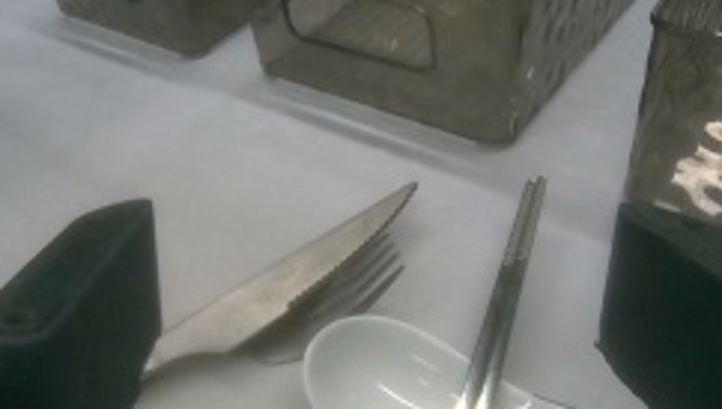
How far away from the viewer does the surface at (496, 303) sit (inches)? 8.6 in
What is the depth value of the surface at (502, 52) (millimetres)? 254 mm
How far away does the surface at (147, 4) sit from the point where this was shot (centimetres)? 36.9 cm
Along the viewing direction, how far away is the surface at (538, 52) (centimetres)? 27.5 cm
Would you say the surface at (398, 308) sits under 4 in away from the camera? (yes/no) no
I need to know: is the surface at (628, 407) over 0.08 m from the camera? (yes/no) yes
